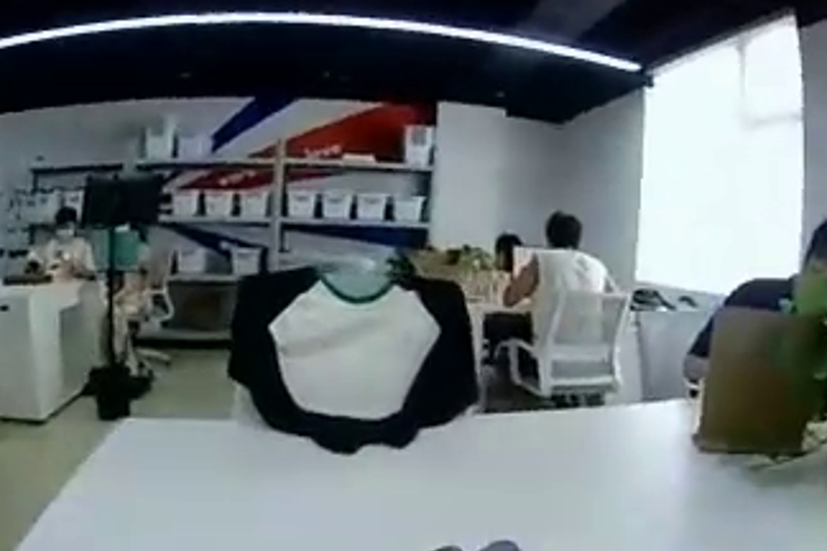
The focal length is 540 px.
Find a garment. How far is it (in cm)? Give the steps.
Position in the image: (350, 371)
Edges: (229, 352), (476, 374)
Span in pixels = √((476 − 229)² + (374 − 352)²) = 248 px
Real span ≈ 47.4 cm
Distance from the camera = focal length × real span / span in pixels = 540 × 47.4 / 248 = 103.2 cm
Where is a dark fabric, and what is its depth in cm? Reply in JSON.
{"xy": [442, 394], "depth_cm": 102.2}
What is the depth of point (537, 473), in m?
0.764
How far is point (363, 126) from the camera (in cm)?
490.9
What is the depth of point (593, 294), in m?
2.693
